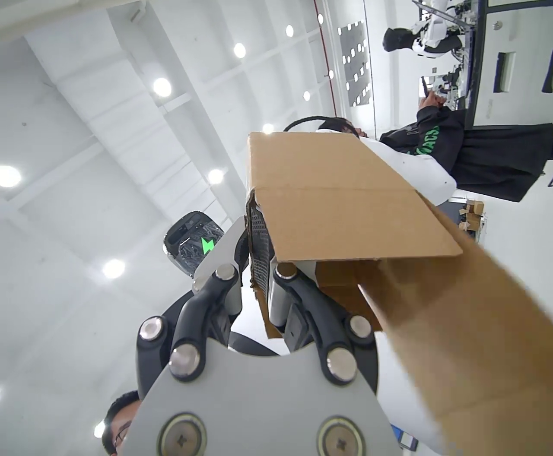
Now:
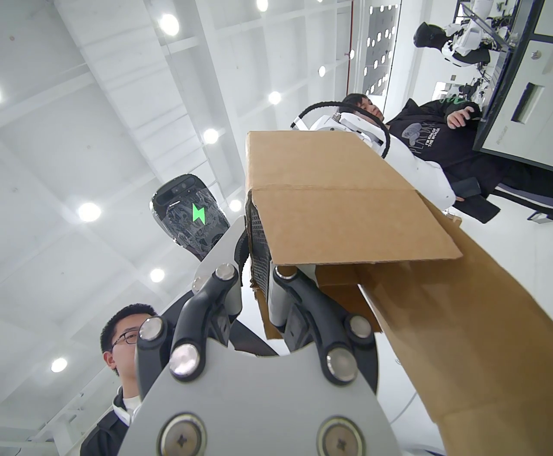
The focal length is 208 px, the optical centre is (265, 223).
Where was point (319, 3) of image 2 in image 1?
[290, 38]
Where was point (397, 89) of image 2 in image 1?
[382, 94]
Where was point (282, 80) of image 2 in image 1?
[272, 112]
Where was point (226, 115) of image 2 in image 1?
[226, 155]
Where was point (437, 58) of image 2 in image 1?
[412, 57]
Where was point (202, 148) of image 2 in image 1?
[210, 189]
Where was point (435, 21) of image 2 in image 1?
[401, 24]
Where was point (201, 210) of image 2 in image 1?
[210, 242]
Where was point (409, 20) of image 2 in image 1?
[377, 30]
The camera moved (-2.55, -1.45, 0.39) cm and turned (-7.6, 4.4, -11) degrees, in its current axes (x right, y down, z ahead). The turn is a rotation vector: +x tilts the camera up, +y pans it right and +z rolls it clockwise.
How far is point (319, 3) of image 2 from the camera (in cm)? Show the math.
Match in image 1: (290, 38)
Lens distortion: too large to triangulate
Estimated depth ~ 407.8 cm
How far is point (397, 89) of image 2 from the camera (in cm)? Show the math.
Match in image 1: (382, 94)
Lens distortion: too large to triangulate
Estimated depth ~ 572.3 cm
